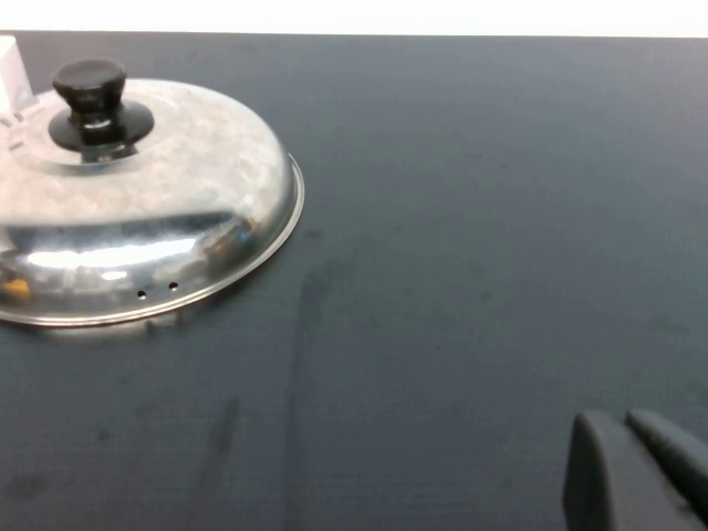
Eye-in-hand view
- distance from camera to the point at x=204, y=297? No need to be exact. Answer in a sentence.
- The point at x=204, y=297 appears at a camera distance of 34 cm.
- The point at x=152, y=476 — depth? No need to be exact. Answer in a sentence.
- The image puts the point at x=152, y=476 at a depth of 27 cm.
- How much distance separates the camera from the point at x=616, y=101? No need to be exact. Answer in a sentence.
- From where the picture was taken, the point at x=616, y=101 is about 54 cm away.
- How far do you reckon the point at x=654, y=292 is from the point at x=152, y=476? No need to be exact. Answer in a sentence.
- A string stretched from the point at x=654, y=292 to the point at x=152, y=476 would measure 27 cm.
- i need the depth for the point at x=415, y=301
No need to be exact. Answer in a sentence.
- The range from the camera to the point at x=415, y=301 is 35 cm.
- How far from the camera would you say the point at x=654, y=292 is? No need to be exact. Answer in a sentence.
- The distance between the lens and the point at x=654, y=292 is 36 cm.
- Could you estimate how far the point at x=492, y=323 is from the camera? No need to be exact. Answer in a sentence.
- Measured from the camera, the point at x=492, y=323 is 34 cm away.
